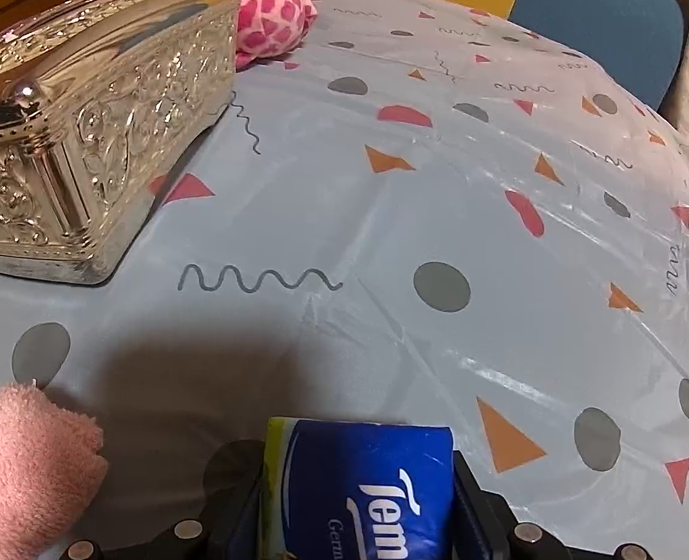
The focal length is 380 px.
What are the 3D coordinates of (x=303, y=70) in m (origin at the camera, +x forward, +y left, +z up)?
(0.286, 0.035, 0.180)

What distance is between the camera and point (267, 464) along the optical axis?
0.291 ft

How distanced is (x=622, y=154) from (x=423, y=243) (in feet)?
0.93

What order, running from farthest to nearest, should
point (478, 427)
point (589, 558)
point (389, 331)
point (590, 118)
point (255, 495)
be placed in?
point (590, 118), point (389, 331), point (478, 427), point (255, 495), point (589, 558)

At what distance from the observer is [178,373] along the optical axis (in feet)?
0.40

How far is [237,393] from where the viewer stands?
4.79 inches

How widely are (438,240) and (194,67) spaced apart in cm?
14.9

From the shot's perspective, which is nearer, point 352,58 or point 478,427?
point 478,427

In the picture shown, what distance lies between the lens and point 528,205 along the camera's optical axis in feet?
0.71

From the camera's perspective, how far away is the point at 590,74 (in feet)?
1.15

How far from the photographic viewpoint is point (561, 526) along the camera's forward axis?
0.10 meters

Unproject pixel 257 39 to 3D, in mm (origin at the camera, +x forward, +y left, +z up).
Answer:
(249, 68, 194)

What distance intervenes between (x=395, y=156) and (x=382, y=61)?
196 mm

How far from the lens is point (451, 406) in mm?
131

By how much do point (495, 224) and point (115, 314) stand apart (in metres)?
0.19

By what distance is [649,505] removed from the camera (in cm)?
10.9

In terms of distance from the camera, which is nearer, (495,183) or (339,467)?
(339,467)

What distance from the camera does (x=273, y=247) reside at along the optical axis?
0.541 ft

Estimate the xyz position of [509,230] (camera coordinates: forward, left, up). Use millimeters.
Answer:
(199, -91, 31)

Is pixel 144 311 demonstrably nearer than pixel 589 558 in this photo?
No

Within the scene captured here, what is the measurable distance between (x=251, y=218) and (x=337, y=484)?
12.8cm

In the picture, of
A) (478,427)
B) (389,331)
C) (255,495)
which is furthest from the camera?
(389,331)

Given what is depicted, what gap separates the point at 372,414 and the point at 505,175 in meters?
0.19
